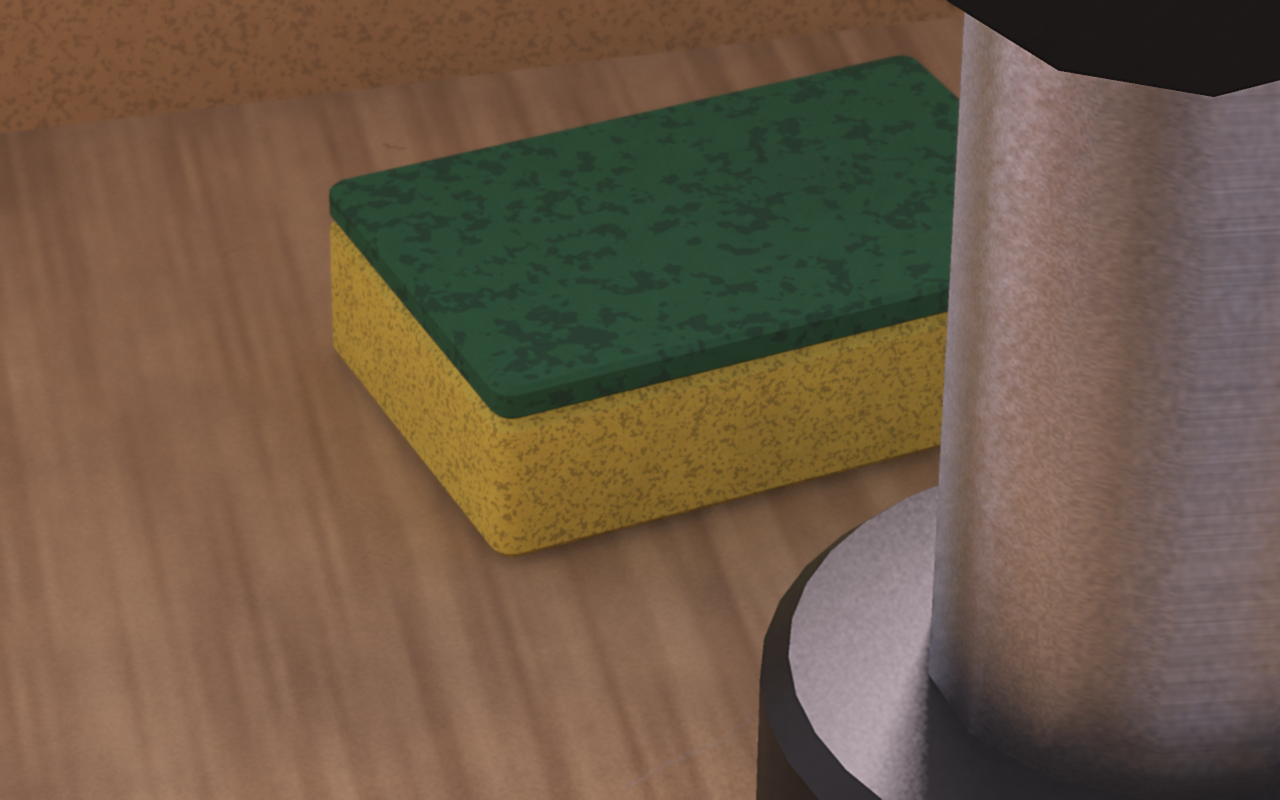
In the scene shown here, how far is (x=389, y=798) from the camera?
2.289 feet

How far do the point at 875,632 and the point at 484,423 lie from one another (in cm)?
9.2

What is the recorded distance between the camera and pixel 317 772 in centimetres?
70.3

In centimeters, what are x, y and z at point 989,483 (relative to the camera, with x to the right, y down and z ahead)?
(4.7, 1.1, 63.1)

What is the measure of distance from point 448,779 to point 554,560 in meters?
0.059

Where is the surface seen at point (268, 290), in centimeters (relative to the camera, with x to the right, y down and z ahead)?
(-6.5, -1.9, 81.9)

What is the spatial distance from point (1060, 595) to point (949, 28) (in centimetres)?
28.9

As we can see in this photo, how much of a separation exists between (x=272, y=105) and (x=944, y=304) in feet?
0.549

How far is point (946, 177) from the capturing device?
2.586 ft

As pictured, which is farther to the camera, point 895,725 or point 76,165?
point 76,165

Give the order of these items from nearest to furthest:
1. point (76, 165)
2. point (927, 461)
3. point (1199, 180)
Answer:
point (1199, 180) < point (927, 461) < point (76, 165)

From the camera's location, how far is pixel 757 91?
31.99 inches

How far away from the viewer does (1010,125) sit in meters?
0.602

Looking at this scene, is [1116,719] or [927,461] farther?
[927,461]

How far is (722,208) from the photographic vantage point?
2.555ft

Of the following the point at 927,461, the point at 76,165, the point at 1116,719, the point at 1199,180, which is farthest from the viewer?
the point at 76,165

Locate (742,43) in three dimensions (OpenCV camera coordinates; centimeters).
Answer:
(2.0, -6.8, 89.6)

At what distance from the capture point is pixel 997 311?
0.617 meters

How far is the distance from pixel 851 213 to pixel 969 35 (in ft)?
0.557

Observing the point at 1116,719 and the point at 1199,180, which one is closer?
the point at 1199,180

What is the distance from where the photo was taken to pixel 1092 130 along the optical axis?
23.29 inches

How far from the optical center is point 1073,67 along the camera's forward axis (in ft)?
1.873

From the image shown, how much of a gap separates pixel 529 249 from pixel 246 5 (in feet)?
0.395
